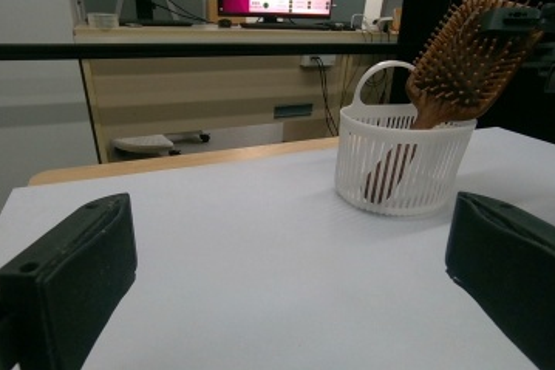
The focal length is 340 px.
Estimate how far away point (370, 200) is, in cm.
34.1
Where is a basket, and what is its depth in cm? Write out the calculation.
Location: (398, 163)
Edge pixels: (340, 120), (460, 162)
Apparent size = √((460 − 340)² + (162 − 120)²) = 127 px
Physical size ≈ 12.1 cm
Distance from the camera = focal length × physical size / apparent size = 340 × 12.1 / 127 = 32.4 cm
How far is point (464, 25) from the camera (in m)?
0.316
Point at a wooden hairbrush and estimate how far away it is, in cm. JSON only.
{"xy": [470, 61], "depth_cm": 31.2}
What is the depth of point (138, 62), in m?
1.286
